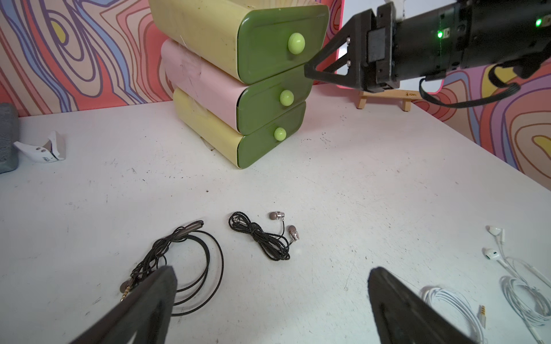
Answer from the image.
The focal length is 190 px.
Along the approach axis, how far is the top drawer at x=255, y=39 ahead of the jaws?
7.7 in
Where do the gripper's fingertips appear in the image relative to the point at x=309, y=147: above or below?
below
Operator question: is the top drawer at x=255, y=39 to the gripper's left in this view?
yes
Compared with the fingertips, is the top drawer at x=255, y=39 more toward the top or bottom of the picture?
top
